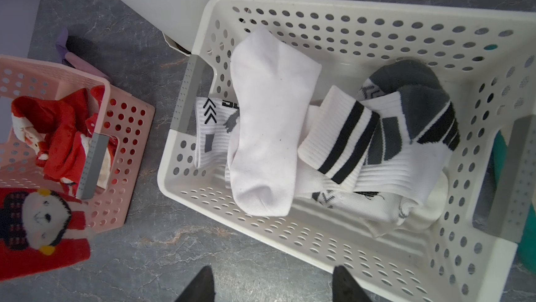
Tell me if the tool tip is pointed at the plain white sock @ 274,74 with no more than 0.03 meters of miss. Answer yes or no. Answer: no
L/R offset to the white basket @ 495,55 from the tips? Answer: right: 0.186 meters
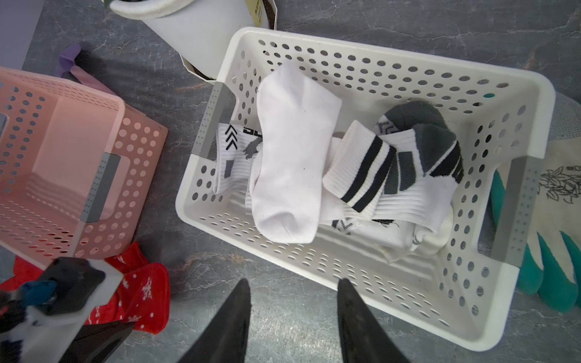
L/R offset to the plain white sock @ 297,109 from the tips? Answer: right: 0.004 meters
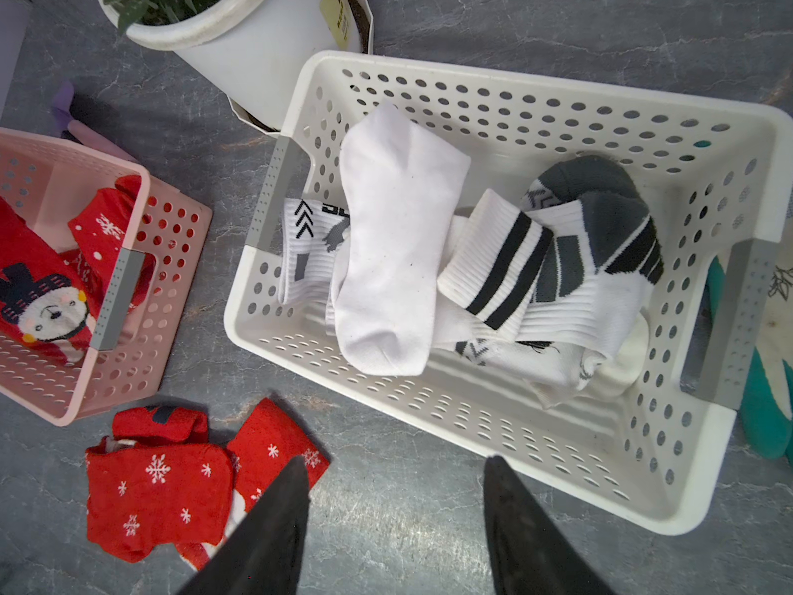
L/R offset to the pale yellow tag @ 338,21 from the tips? Answer: left: 0.046 meters
